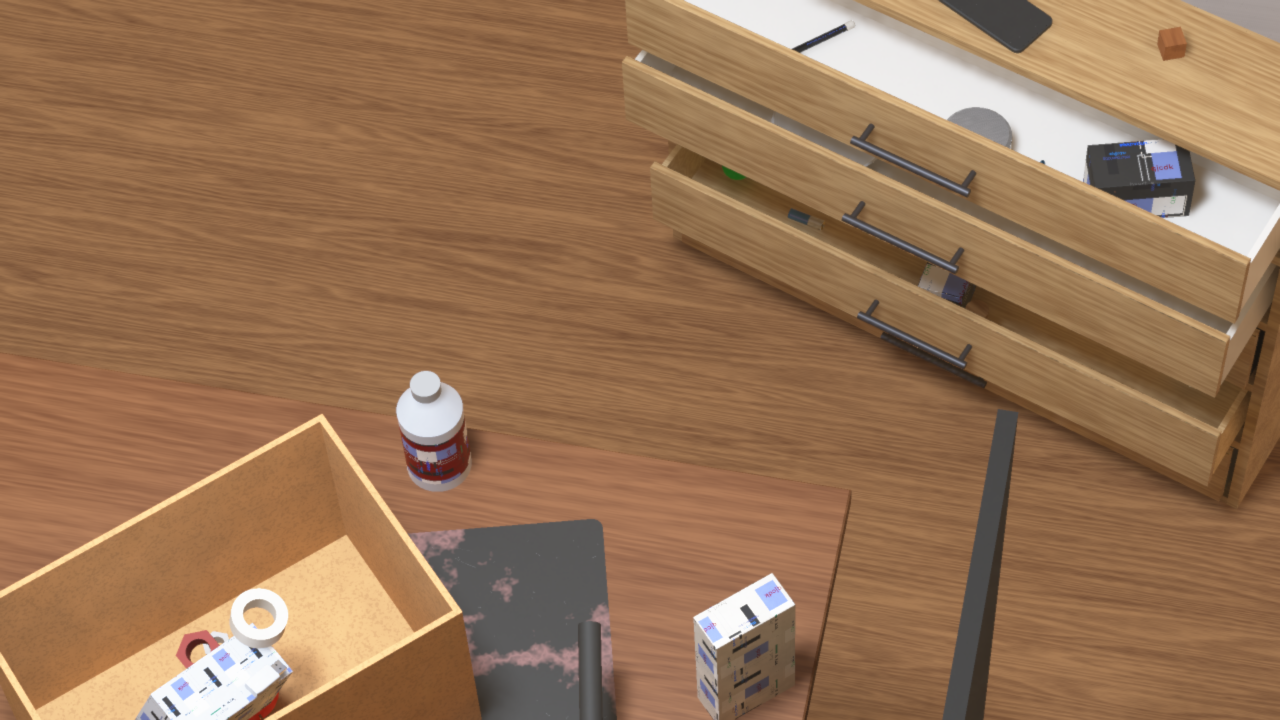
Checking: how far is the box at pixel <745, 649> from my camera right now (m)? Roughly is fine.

3.0

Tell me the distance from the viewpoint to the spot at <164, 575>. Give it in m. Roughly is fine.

3.1

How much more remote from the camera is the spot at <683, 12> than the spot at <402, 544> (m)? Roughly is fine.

0.9

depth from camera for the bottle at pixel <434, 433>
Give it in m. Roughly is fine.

3.2

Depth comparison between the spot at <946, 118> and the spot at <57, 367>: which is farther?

spot at <946, 118>

